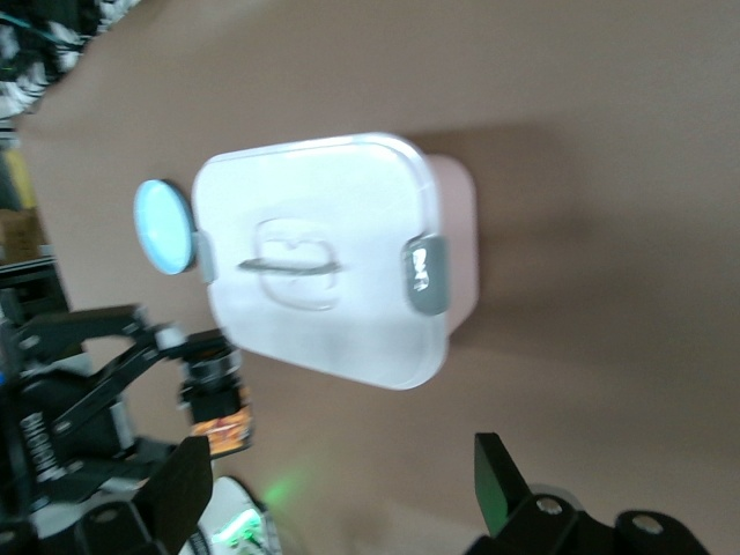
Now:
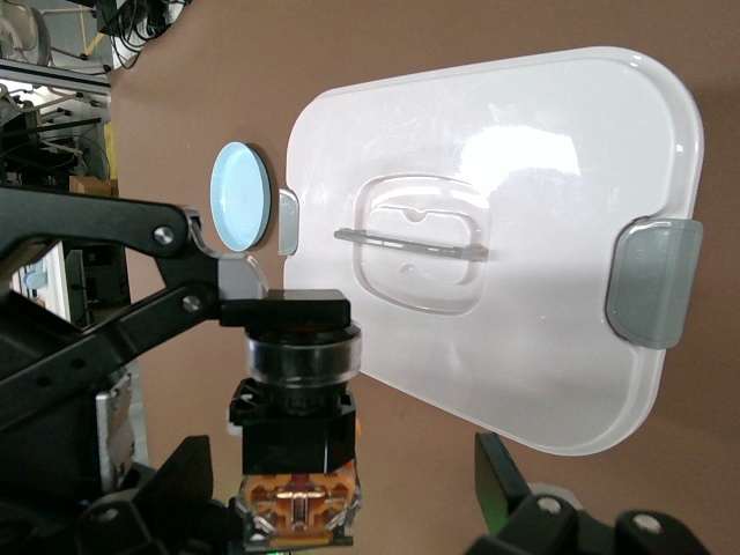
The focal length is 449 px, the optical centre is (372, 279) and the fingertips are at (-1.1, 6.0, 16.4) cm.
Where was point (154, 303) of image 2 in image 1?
[132, 359]
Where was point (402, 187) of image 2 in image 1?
[280, 226]
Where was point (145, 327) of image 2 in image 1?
[130, 371]
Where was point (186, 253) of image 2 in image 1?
[139, 334]
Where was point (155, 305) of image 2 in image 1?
[133, 360]
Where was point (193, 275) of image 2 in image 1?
[146, 341]
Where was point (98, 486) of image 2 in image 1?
[120, 446]
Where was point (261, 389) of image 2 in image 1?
[195, 383]
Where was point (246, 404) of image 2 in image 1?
[189, 391]
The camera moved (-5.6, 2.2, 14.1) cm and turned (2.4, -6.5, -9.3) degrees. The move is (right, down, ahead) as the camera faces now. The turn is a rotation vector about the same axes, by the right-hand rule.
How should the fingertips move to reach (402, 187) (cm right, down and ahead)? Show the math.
Same point in image 1: (280, 226)
Lens distortion: small
Without the rotation = (280, 226) rotated by (-2.4, 6.5, 9.3) degrees = (340, 236)
Disparity in x = 340 - 402 = -62 px
Pixels from centre = 340 - 372 = -32 px
Depth = (focal length * move right - pixels from centre * move ahead) / disparity = (449 * (-5.6) - (-32) * 14.1) / (-62) = (-2514.4 - (-451.2)) / (-62) = -2063.2 / (-62) = 33.3 cm
Right of the camera = (x - centre x) * depth / focal length = (402 - 372) * 33.3 / 449 = 2.2 cm
Down from the camera = (y - centre y) * depth / focal length = (187 - 279) * 33.3 / 449 = -6.8 cm
From the fingertips = (right, down, depth) - fingertips = (2.2, -6.8, 33.3) - (-1.1, 6.0, 16.4) = (3.3, -12.8, 16.9) cm
Between the fingers? no
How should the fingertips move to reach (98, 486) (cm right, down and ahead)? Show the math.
Same point in image 1: (120, 446)
Lens distortion: small
Without the rotation = (120, 446) rotated by (-2.4, 6.5, 9.3) degrees = (157, 420)
Disparity in y = 420 - 486 = -66 px
Pixels from centre = 420 - 279 = 141 px
Depth = (focal length * move down - pixels from centre * move ahead) / disparity = (449 * 2.2 - 141 * 14.1) / (-66) = (987.8 - 1988.1) / (-66) = -1000.3 / (-66) = 15.2 cm
Right of the camera ≈ -9.4 cm
Down from the camera ≈ 7.1 cm
From the fingertips = (right, down, depth) - fingertips = (-9.4, 7.1, 15.2) - (-1.1, 6.0, 16.4) = (-8.3, 1.1, -1.2) cm
Between the fingers? no
